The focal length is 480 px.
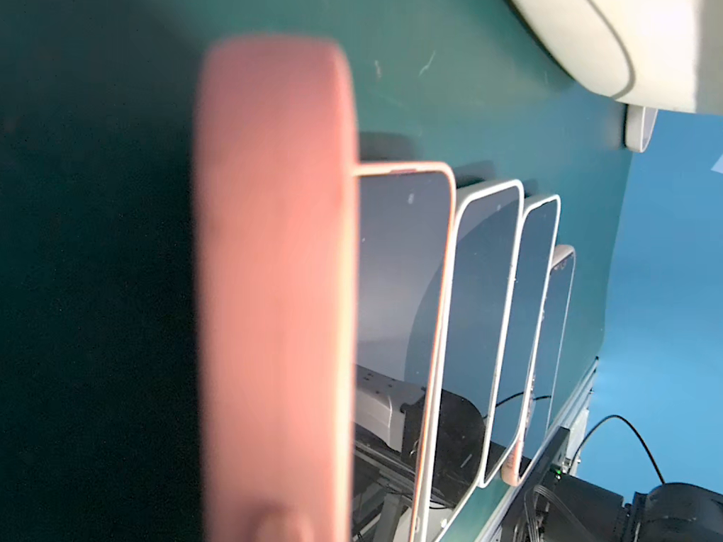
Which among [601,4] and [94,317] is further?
[601,4]

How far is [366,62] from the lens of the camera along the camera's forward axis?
4.74 inches

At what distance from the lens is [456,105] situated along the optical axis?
16.9 cm

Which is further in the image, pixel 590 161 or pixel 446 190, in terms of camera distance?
pixel 590 161

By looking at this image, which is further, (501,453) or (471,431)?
(501,453)

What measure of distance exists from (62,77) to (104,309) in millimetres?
33

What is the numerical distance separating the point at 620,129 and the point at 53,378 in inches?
20.39

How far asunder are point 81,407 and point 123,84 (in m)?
0.049

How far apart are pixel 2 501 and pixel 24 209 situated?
4.1 cm

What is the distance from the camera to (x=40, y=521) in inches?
2.70

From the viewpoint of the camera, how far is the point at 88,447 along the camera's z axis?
0.073 meters

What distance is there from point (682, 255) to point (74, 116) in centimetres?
72.7

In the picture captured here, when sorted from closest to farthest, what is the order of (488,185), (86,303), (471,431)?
1. (86,303)
2. (488,185)
3. (471,431)

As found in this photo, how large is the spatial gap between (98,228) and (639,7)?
0.152 m

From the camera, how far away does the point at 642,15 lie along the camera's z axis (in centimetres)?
15.0

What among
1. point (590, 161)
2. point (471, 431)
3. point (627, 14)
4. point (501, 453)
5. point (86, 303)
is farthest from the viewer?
point (590, 161)

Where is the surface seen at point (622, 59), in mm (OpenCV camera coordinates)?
(91, -71, 191)

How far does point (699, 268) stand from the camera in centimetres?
65.5

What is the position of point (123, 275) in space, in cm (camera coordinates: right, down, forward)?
(-4.0, 0.1, 7.4)

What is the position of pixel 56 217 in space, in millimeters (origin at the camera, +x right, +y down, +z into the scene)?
(-45, -7, 63)

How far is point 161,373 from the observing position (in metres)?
0.083

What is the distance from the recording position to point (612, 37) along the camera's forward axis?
17.2 centimetres

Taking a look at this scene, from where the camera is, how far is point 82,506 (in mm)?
75
